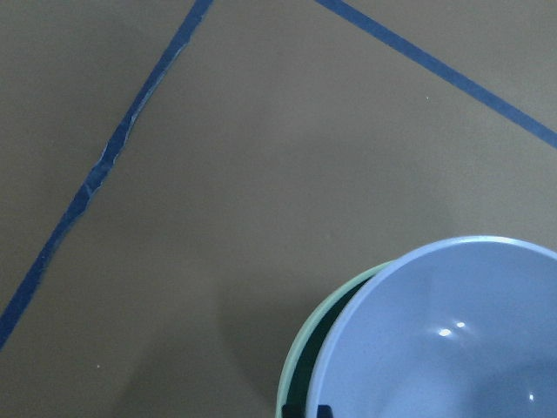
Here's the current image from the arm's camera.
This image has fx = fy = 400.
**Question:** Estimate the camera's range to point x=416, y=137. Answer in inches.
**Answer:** I'd say 10.5 inches.

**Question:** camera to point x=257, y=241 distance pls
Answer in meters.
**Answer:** It's 0.249 meters away.

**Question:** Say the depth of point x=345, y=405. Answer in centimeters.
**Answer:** Approximately 19.3 centimeters.

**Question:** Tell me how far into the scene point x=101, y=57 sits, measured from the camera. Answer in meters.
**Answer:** About 0.247 meters.

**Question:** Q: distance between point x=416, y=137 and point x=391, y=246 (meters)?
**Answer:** Roughly 0.074 meters in a straight line.

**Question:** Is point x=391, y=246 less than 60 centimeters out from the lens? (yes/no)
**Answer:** Yes

